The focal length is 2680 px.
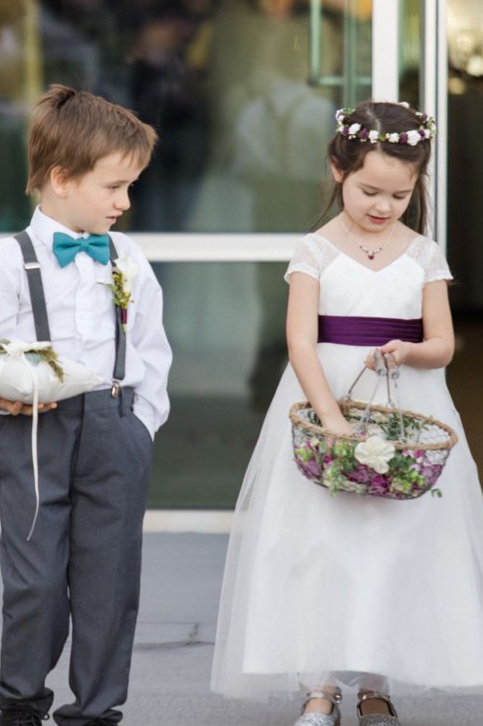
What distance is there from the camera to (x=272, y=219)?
10.2 m

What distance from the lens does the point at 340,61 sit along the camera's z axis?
32.7ft

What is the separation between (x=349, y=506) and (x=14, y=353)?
1146mm

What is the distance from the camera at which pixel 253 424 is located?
10529mm

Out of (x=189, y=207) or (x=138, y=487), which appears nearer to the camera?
(x=138, y=487)

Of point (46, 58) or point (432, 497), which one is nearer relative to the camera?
point (432, 497)

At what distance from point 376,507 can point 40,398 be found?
1094 millimetres

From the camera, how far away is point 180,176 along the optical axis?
33.8 feet

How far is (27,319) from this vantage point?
600 cm

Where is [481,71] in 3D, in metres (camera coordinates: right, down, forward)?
(1.98, -2.40, 22.10)

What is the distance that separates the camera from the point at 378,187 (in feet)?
20.9

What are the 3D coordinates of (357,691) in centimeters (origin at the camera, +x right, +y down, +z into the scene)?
(32, 89, 728)

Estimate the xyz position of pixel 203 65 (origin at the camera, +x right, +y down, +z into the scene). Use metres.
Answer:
(-0.14, -1.13, 10.19)

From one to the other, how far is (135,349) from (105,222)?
0.31 metres

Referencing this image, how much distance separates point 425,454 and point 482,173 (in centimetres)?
1524

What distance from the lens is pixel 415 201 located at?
23.0 ft

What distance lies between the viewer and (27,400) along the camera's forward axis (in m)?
5.69

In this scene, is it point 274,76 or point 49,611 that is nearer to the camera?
point 49,611

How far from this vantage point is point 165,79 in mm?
10241

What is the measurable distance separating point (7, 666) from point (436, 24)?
4306mm

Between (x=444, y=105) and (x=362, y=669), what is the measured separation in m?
4.16
